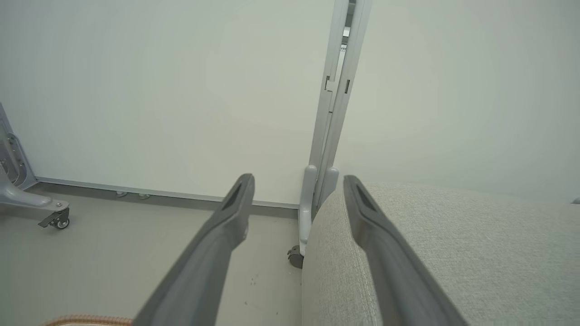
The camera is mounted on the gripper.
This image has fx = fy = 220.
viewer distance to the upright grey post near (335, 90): 0.596 meters
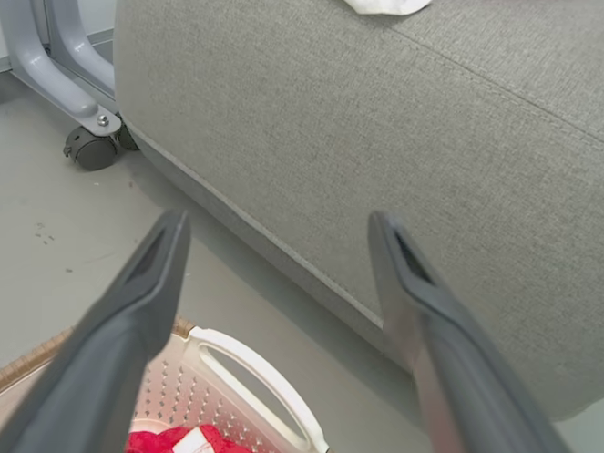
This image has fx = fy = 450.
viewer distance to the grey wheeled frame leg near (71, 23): 0.588 meters
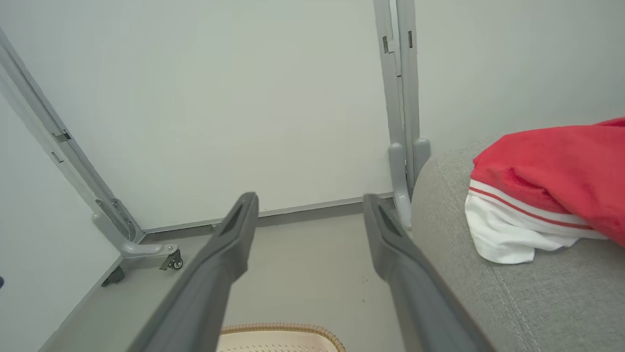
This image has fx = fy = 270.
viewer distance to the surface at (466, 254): 0.292 meters
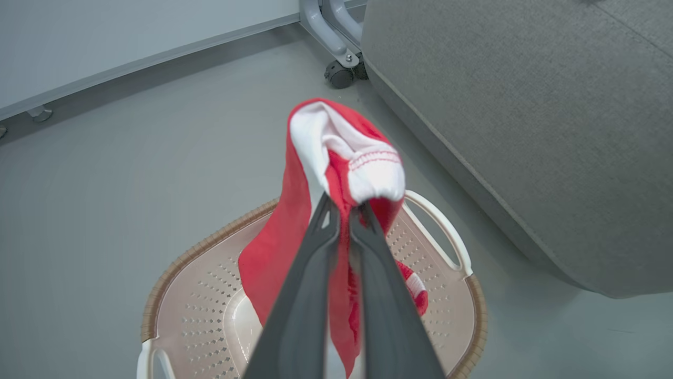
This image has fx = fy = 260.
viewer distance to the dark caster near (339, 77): 0.555 meters
